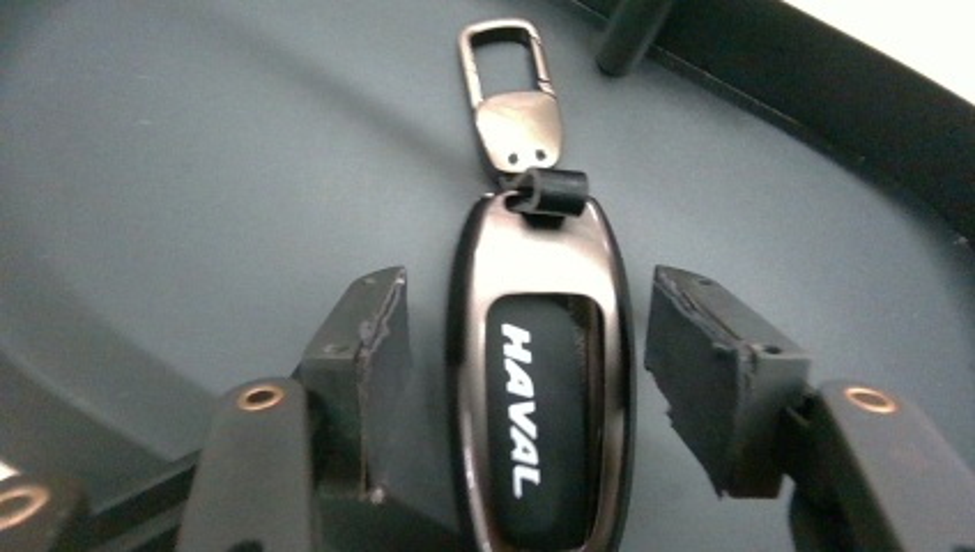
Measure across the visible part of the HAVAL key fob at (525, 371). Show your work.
True span ≈ 3.3 cm
Edges: (451, 371), (631, 371)
Span in the image = 631 - 451 = 180 px
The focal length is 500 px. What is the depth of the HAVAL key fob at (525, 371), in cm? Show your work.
Distance from the camera = focal length · true span / span in the image = 500 · 3.3 / 180 = 9.2 cm
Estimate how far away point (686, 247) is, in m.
0.128
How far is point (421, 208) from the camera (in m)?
0.126
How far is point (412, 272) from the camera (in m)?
0.124
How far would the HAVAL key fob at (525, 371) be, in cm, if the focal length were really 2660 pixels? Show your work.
Distance from the camera = focal length · true span / span in the image = 2660 · 3.3 / 180 = 48.8 cm
